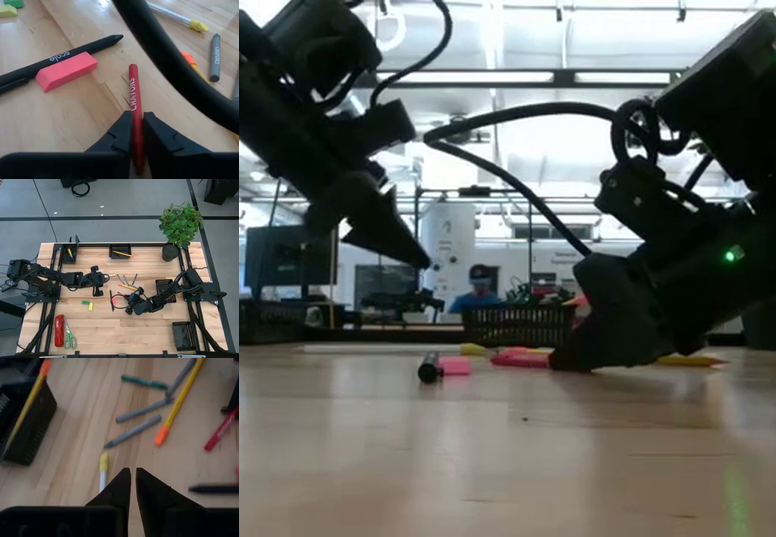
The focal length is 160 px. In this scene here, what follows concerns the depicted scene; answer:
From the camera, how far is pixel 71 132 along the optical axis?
0.10 m

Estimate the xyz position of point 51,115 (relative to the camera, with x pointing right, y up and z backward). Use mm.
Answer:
(-42, -16, -103)

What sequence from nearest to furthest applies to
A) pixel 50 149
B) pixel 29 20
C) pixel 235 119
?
1. pixel 235 119
2. pixel 50 149
3. pixel 29 20

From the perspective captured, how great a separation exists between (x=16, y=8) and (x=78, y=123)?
0.18 metres

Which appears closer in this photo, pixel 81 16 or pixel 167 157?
pixel 167 157

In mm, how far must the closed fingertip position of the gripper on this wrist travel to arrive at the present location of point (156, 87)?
30

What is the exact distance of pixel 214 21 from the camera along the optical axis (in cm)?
21.1

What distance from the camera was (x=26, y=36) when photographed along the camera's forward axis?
0.16 m

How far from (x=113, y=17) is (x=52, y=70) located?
0.11 meters

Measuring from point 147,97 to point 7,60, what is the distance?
11.7cm

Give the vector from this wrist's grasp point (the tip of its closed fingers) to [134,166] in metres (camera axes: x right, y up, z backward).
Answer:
(-0.006, -0.022, 0.024)

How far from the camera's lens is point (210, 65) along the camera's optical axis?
144 mm

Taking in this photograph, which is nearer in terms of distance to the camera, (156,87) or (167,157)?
(167,157)

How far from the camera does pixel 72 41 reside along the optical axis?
0.16 meters

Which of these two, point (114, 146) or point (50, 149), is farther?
point (50, 149)

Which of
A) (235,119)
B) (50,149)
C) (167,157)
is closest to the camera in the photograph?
(235,119)

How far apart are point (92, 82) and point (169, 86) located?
60mm

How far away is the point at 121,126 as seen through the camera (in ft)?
0.27

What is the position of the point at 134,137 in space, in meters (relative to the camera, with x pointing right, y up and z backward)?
(0.009, -0.028, -0.093)

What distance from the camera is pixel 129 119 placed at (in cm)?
9.2

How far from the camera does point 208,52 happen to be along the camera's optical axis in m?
0.16

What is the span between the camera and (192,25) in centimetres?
19.2

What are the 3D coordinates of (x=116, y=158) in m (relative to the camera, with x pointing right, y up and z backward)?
(-0.001, -0.015, -0.035)

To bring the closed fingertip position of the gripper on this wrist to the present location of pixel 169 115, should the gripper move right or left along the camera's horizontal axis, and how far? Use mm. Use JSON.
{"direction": "right", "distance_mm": 21}

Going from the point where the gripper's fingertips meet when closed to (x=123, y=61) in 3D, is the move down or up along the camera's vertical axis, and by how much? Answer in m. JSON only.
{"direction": "up", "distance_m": 0.044}

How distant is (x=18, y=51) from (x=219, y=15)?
10.02 inches
